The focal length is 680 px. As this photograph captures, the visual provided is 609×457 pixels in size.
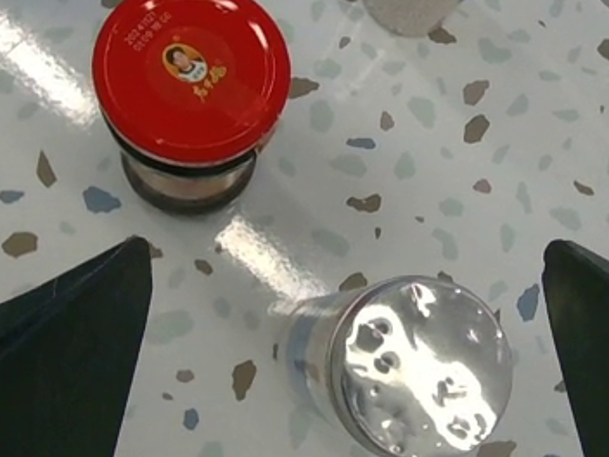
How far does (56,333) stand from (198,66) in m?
0.14

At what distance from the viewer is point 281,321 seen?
0.36 metres

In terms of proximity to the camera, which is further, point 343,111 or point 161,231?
point 343,111

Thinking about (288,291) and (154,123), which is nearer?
(154,123)

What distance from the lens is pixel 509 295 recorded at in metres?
0.38

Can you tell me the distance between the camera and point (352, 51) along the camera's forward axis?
383 millimetres

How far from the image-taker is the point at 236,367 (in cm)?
34.9

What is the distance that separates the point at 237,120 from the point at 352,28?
0.18 metres

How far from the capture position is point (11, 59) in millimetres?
351

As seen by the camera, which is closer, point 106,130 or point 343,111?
point 106,130

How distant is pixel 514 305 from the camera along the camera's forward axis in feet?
1.24

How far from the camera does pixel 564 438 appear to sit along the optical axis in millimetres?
372

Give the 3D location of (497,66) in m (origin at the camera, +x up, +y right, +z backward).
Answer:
(0.097, 0.116, -0.397)

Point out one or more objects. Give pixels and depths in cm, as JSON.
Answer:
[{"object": "silver-capped jar", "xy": [417, 367], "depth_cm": 21.0}]

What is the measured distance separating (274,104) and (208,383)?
16.9cm

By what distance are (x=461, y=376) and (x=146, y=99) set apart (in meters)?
0.13

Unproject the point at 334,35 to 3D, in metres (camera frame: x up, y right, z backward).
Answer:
(0.110, 0.017, -0.382)

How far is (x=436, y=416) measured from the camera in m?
0.21
